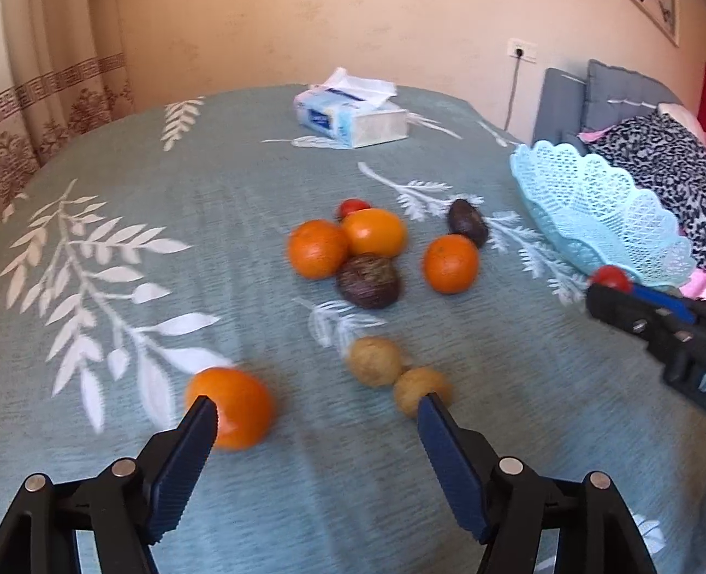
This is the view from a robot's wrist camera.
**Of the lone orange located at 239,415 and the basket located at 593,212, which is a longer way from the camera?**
the basket

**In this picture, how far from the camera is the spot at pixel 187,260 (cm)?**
22 cm

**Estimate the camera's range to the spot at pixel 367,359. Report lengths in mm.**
157 mm

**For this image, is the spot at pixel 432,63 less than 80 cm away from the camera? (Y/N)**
N

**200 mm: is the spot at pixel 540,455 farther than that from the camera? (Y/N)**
N

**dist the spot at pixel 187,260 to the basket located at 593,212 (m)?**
0.42 m

